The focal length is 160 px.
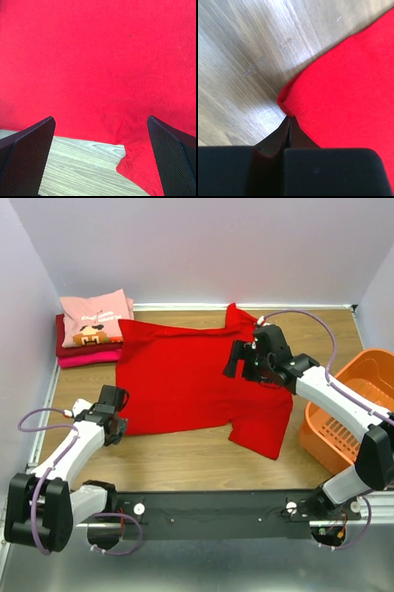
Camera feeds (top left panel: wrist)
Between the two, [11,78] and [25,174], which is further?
[11,78]

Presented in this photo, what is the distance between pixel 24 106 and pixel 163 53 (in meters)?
0.342

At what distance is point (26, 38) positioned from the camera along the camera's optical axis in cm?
37.6

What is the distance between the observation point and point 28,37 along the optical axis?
37.2 cm

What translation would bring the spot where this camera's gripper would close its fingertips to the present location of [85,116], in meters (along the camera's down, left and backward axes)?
(0.018, 0.027, -0.185)

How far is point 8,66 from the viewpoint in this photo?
0.413 meters

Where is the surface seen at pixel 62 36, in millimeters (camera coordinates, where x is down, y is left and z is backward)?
(-126, 72, -332)

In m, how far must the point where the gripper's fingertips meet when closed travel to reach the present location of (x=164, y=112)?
0.160

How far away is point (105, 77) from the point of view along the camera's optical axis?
0.303 meters

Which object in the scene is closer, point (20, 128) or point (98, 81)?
point (98, 81)

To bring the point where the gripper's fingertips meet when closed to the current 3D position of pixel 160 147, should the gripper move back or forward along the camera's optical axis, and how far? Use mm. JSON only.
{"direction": "back", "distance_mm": 37}

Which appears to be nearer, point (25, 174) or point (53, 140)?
point (25, 174)

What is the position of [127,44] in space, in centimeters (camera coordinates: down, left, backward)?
(-9.3, -5.2, -27.7)

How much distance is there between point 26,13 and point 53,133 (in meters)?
0.333

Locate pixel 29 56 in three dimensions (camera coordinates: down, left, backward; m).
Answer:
(-0.096, 0.159, -0.378)

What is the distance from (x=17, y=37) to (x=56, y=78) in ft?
0.478

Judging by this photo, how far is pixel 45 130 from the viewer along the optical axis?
12.8 cm

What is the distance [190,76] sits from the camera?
0.788ft

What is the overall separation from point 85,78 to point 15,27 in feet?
0.727

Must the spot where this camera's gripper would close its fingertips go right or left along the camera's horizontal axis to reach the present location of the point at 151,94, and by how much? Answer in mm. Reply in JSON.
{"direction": "right", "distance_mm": 89}

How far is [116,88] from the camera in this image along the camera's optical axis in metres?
0.297

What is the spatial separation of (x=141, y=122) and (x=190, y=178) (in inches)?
8.51

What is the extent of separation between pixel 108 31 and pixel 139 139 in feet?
0.668

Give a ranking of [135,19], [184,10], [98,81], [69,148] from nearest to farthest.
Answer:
[184,10]
[135,19]
[98,81]
[69,148]

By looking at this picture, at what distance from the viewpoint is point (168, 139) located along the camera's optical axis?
0.096 metres

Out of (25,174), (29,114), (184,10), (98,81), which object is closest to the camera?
(25,174)

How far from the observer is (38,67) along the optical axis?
37.1cm
